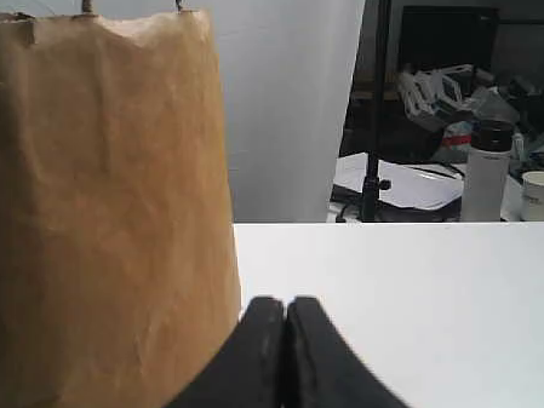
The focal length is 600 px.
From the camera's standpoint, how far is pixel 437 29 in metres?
2.554

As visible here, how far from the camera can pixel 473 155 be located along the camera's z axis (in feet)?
3.447

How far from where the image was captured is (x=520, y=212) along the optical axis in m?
1.126

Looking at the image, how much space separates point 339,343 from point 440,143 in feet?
10.354

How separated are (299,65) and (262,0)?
4.80 inches

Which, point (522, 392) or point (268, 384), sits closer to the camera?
point (268, 384)

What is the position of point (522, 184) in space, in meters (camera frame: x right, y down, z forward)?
(0.467, -0.036, 1.114)

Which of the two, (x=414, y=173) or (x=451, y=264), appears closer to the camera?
(x=451, y=264)

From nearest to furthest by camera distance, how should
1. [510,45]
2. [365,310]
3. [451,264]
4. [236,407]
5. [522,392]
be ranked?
[236,407] < [522,392] < [365,310] < [451,264] < [510,45]

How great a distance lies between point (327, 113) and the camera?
0.972 m

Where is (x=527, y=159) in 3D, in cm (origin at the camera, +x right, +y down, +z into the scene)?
(86.4, -15.2, 202.4)

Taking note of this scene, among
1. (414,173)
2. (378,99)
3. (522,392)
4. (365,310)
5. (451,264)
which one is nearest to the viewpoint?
(522,392)

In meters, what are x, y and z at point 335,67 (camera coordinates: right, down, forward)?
(0.100, -0.218, 0.952)

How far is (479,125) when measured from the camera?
103.8cm

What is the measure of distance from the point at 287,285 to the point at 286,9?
56.3 cm

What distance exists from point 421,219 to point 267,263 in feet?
1.840

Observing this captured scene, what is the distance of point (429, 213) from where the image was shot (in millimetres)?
1107

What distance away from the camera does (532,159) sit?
2.007m

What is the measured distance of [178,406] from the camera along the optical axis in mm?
75

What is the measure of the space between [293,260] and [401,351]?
176mm

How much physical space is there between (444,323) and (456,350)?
0.125 feet

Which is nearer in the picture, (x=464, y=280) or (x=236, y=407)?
(x=236, y=407)

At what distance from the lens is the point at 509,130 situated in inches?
39.75
